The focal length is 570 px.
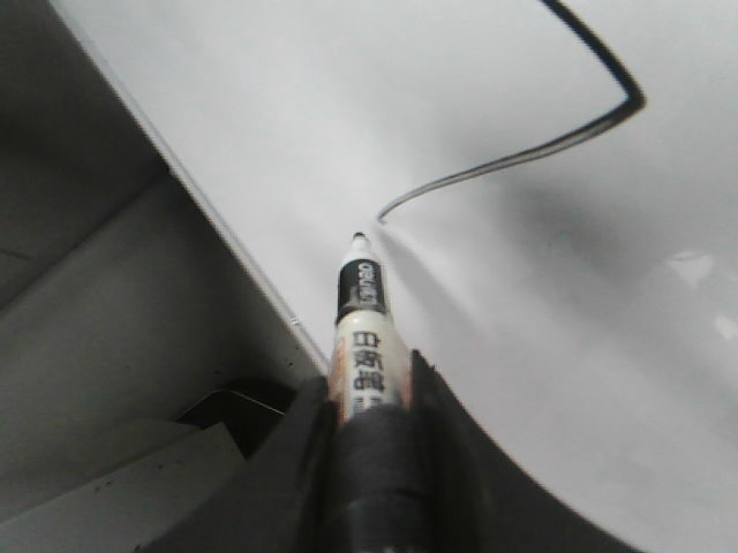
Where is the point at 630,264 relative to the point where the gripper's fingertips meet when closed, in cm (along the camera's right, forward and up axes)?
(7.8, 5.8, 3.2)

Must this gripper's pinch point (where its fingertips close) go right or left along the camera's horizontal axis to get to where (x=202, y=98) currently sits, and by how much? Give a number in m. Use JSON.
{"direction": "left", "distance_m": 0.093}

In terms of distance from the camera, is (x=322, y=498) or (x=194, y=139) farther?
(x=194, y=139)

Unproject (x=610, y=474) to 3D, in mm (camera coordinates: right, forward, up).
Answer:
(86, 201, -74)

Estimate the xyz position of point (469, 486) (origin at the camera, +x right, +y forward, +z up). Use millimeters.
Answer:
(13, 72, -28)

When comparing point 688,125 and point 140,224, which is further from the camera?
point 140,224

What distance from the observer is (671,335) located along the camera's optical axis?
172 mm

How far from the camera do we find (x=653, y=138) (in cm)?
15.9

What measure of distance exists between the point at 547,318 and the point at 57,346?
119.1 cm

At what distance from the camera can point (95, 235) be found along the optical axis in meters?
1.19

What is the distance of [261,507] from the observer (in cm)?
7.0

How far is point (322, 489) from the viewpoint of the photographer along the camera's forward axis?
0.08 m

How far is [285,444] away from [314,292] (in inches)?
8.51

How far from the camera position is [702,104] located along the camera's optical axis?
14.7 centimetres

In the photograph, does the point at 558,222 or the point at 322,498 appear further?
the point at 558,222

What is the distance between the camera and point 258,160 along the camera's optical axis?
0.29m

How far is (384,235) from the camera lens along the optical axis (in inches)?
9.24

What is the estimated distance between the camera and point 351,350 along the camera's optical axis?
11.6 centimetres

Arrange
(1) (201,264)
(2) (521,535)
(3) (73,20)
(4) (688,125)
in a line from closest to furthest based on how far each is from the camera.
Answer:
(2) (521,535) → (4) (688,125) → (3) (73,20) → (1) (201,264)

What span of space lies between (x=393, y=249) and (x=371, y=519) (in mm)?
171

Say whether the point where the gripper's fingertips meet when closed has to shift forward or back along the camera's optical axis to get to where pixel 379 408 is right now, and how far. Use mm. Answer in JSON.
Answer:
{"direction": "back", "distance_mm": 21}

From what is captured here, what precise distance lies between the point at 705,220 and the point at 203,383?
1.02 meters

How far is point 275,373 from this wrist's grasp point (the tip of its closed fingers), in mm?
957

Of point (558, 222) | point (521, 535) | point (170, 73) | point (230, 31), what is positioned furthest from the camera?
point (170, 73)

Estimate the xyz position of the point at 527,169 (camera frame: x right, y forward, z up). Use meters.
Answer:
(0.052, 0.184, 0.030)

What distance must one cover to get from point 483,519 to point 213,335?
42.23 inches
